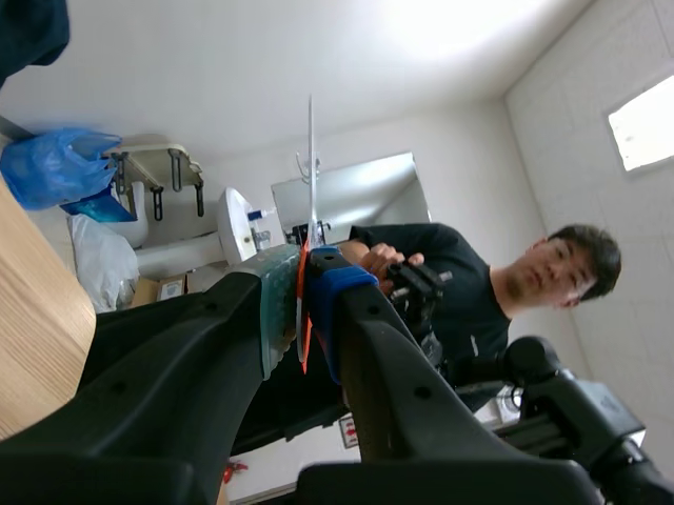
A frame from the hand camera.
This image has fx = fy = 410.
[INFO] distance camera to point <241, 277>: 10 cm
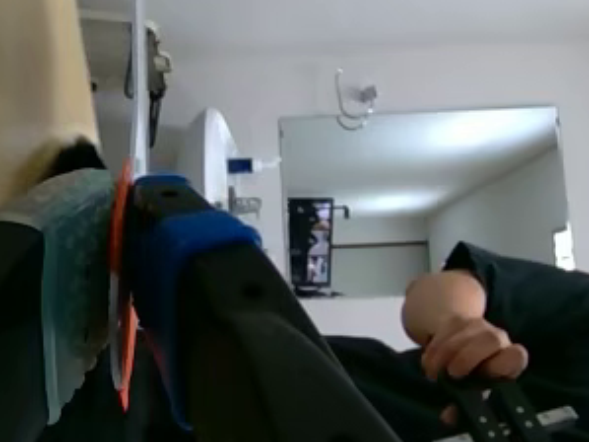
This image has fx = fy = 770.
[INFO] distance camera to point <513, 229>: 277 cm
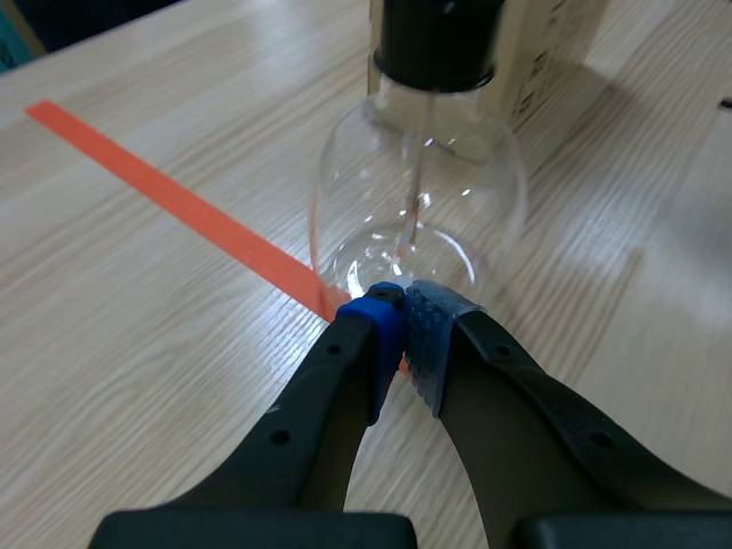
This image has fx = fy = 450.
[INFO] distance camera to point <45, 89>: 34 cm
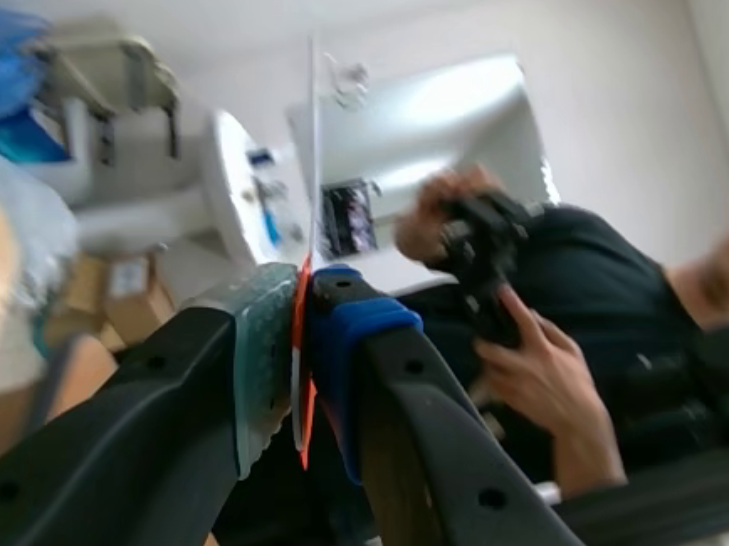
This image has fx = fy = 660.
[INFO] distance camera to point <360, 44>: 232 cm
